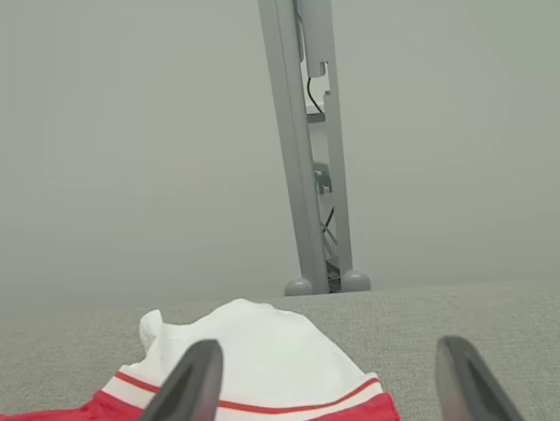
Give the depth of pixel (233, 52) relative to the camera. Measure in inches.

24.6 inches.

Pixel (354, 140) or pixel (132, 342): which one is nearer the camera?

Pixel (132, 342).

Work out how far pixel (403, 351) is from the camera's viewpoint. Measure in inches.

12.2 inches.

Distance of pixel (261, 113) from the lens, in inches?

25.4 inches.

Guess how far pixel (464, 113) is from the lens. Measure in inches.

24.3 inches.

Between pixel (71, 306) and pixel (354, 140), how far is it, in inches?

17.7 inches.

